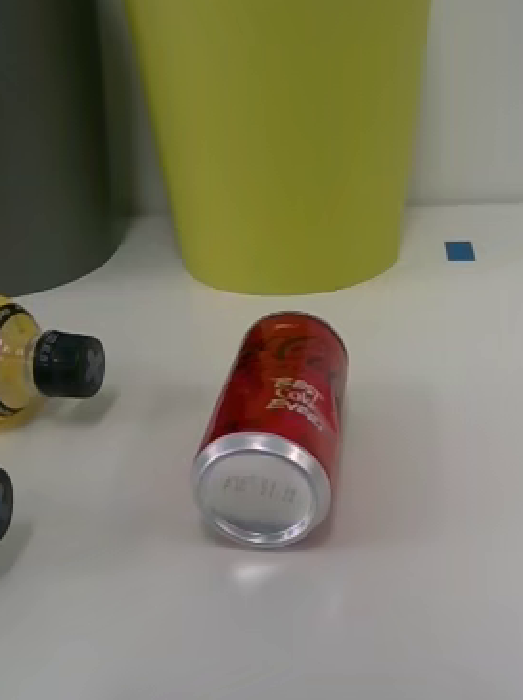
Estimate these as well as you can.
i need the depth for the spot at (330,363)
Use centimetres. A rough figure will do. 32
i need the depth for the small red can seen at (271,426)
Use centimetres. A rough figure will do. 27
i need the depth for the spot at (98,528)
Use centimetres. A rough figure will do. 30
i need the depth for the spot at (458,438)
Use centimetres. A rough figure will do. 34
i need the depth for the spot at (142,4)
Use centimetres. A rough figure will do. 43
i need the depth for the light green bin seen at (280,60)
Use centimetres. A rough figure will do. 42
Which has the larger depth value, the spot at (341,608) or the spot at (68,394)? spot at (68,394)
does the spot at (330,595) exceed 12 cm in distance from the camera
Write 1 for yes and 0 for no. 1
